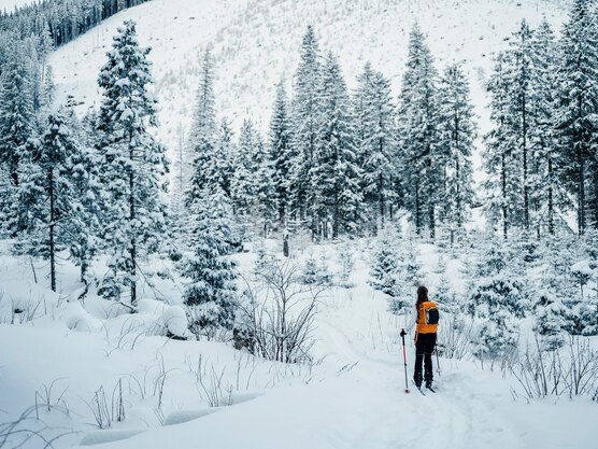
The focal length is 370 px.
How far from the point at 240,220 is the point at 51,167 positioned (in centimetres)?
2142

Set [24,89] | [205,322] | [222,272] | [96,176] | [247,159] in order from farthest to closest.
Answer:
[24,89] > [247,159] > [96,176] > [222,272] > [205,322]

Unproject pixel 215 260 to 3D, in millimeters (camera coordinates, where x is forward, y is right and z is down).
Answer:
(13195, -2907, 1244)

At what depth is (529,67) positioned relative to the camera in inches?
1016

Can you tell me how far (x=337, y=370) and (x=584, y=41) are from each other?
1180 inches

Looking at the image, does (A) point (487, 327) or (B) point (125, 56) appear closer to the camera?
(A) point (487, 327)

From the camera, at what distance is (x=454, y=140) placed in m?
31.5

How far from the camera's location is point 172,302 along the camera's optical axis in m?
18.8

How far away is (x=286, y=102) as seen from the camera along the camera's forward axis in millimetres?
40471

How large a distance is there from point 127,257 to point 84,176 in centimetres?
518

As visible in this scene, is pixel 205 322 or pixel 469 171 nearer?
pixel 205 322

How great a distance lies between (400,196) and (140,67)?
2764 cm

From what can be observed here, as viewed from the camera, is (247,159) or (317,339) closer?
(317,339)

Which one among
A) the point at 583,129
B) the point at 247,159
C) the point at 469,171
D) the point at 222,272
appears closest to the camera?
the point at 222,272

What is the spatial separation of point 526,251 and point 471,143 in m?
15.8

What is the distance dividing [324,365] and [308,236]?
28.1m

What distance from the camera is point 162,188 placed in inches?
643

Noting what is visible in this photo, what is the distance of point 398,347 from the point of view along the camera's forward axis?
33.5 ft

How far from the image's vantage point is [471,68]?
2326 inches

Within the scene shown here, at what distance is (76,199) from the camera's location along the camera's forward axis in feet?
61.6

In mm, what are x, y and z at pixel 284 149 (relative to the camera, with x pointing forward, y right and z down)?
(38506, -1463, -7735)

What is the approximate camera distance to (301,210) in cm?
3842

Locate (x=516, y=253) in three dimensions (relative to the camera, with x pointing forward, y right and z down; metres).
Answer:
(13.53, 8.03, 1.07)
